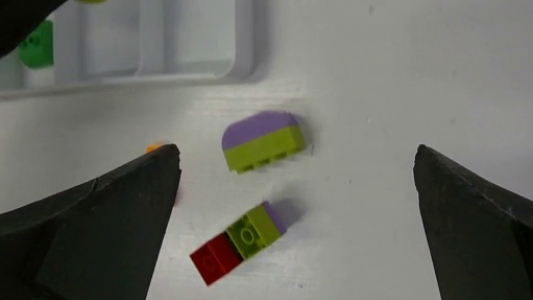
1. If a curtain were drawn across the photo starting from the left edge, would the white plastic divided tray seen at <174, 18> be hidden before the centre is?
yes
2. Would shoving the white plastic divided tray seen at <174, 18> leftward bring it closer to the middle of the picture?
no
